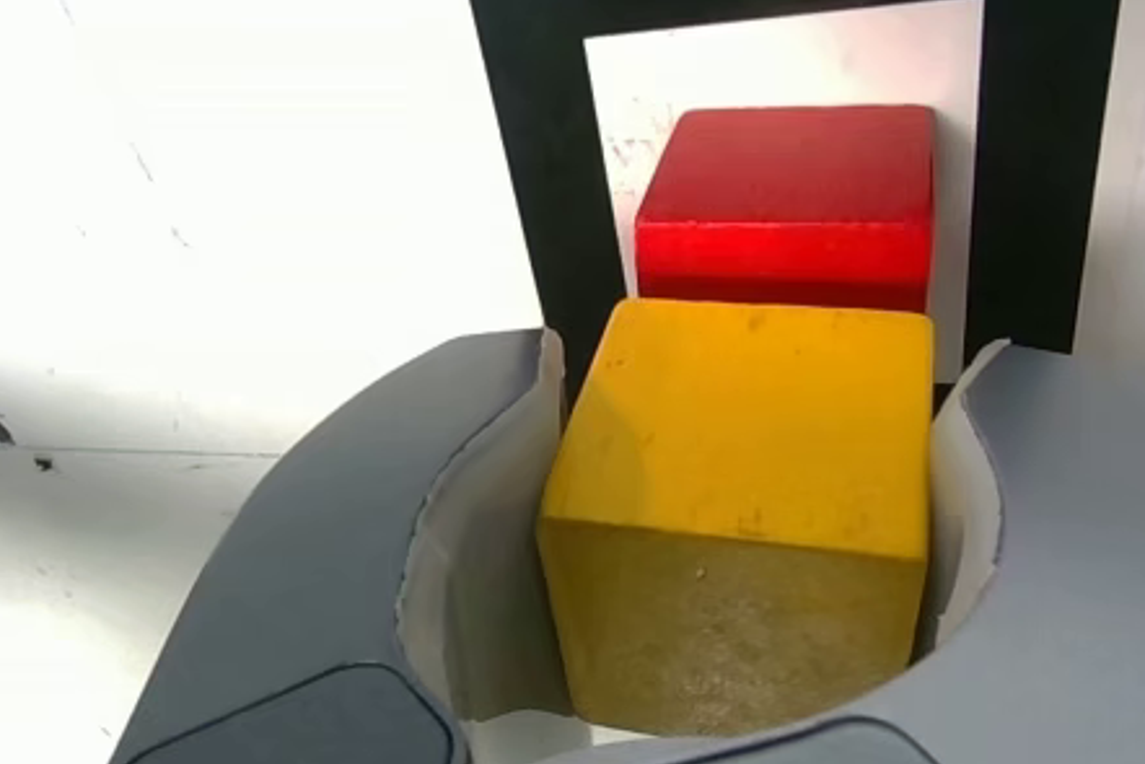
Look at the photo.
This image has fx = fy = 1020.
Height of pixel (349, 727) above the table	5.0 inches
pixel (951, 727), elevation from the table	4.9 inches
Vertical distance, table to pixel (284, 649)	4.8 inches
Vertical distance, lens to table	6.5 inches
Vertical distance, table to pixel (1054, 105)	0.0 inches
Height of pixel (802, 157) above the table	0.7 inches
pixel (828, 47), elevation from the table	0.0 inches
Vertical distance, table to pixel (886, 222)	1.6 inches
